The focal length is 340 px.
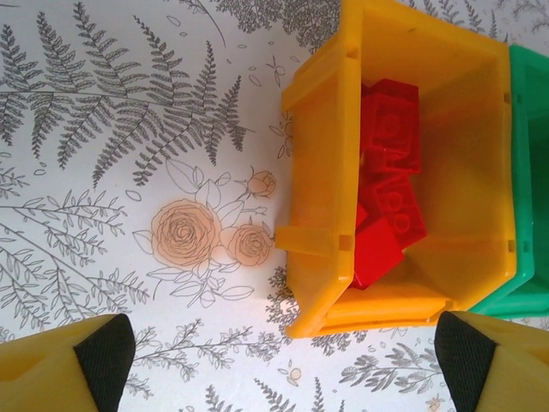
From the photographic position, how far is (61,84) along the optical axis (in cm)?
17.8

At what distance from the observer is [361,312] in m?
0.19

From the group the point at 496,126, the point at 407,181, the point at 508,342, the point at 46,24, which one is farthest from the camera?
the point at 407,181

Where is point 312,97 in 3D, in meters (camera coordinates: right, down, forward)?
(0.020, -0.063, 0.194)

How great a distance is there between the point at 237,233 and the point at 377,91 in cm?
13.7

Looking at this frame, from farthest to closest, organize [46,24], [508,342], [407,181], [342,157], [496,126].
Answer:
1. [407,181]
2. [496,126]
3. [46,24]
4. [342,157]
5. [508,342]

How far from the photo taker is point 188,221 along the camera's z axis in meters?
0.20

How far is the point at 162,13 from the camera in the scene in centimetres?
20.1

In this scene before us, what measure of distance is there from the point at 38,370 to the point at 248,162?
0.17 m

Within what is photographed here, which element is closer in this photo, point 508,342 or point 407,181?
point 508,342

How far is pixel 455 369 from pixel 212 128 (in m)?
0.18

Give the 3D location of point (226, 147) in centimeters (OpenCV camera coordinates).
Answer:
(-3.2, -3.7, 21.1)

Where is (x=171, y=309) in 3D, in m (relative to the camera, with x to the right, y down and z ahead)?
(-0.061, 0.059, 0.192)

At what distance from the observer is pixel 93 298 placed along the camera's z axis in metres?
0.18

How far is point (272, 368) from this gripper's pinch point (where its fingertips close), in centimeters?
13.7

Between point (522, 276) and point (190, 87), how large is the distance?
22.6 cm

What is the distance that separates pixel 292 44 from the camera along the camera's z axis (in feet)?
0.77

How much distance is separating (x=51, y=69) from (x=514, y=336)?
0.742 feet

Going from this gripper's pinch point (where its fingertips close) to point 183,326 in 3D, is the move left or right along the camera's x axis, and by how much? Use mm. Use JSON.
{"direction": "left", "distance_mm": 57}

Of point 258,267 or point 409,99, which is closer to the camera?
point 258,267

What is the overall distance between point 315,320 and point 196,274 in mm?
75

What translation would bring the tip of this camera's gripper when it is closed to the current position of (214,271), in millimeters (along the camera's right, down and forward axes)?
(-40, 5, 109)

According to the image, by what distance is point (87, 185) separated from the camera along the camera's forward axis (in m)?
0.18

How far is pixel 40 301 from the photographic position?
0.17m

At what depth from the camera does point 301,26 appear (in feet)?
0.78

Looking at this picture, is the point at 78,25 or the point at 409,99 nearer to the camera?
the point at 78,25

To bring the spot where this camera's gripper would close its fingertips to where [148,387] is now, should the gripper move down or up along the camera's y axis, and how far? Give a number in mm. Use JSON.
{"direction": "down", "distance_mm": 66}
